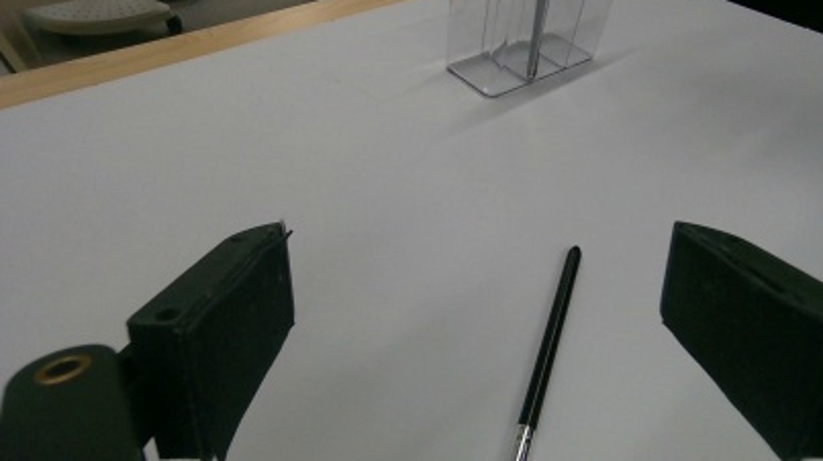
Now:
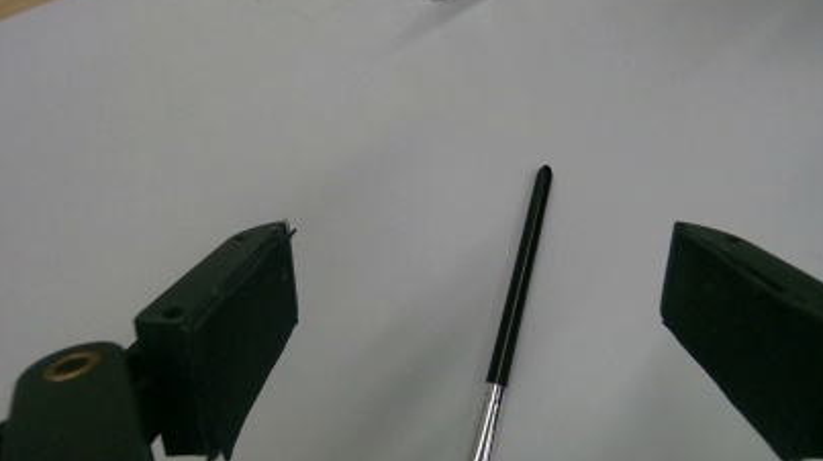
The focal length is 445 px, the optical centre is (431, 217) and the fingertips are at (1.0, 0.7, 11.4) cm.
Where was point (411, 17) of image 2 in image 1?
[465, 110]
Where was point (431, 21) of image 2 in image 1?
[482, 115]
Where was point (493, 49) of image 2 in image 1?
[533, 144]
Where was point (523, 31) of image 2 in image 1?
[560, 131]
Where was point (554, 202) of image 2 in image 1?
[582, 280]
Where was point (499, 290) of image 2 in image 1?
[529, 349]
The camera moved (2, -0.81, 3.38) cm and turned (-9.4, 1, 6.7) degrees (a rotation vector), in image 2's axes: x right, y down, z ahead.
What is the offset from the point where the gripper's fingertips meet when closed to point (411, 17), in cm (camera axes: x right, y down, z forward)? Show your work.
Same point in image 1: (465, 110)
Lens distortion: small
With the camera's turn undone = (465, 110) rotated by (9.4, -1, -6.7) degrees = (441, 26)
Parallax in x = 441 − 411 = 30 px
Pixels from centre = 441 − 431 = 10 px
Depth = (focal length × move right − pixels from centre × move ahead) ÷ parallax = (445 × 2 − 10 × 3.38) ÷ 30 = (890 − 33.8) ÷ 30 = 856.2 ÷ 30 = 28.5 cm
Right of the camera ≈ -1.3 cm
Down from the camera ≈ -13.0 cm
From the fingertips = (right, down, depth) − fingertips = (-1.3, -13.0, 28.5) − (1.0, 0.7, 11.4) = (-2.3, -13.7, 17.1) cm
Between the fingers? no
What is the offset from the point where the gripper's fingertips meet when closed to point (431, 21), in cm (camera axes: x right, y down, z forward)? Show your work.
Same point in image 1: (482, 115)
Lens distortion: small
With the camera's turn undone = (482, 115) rotated by (9.4, -1, -6.7) degrees = (459, 30)
Parallax in x = 459 − 431 = 28 px
Pixels from centre = 459 − 431 = 28 px
Depth = (focal length × move right − pixels from centre × move ahead) ÷ parallax = (445 × 2 − 28 × 3.38) ÷ 28 = (890 − 94.64) ÷ 28 = 795.36 ÷ 28 = 28.4 cm
Right of the camera = (x − centre x) × depth ÷ focal length = (431 − 431) × 28.4 ÷ 445 = 0.0 cm
Down from the camera = (y − centre y) × depth ÷ focal length = (21 − 217) × 28.4 ÷ 445 = -12.5 cm
From the fingertips = (right, down, depth) − fingertips = (0.0, -12.5, 28.4) − (1.0, 0.7, 11.4) = (-1.0, -13.2, 17.0) cm
Between the fingers? no
